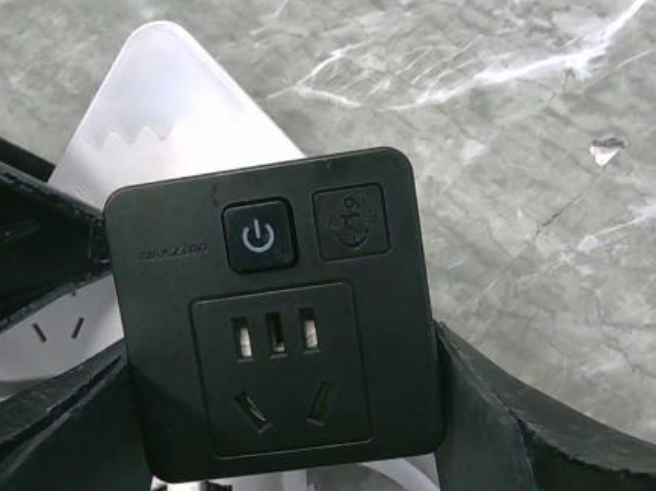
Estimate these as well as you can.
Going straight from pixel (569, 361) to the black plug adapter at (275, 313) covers 126 millimetres.
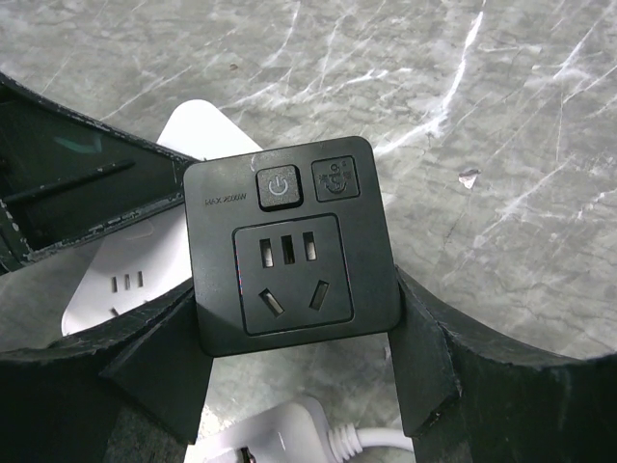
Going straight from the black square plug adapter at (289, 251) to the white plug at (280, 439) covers 97 millimetres.
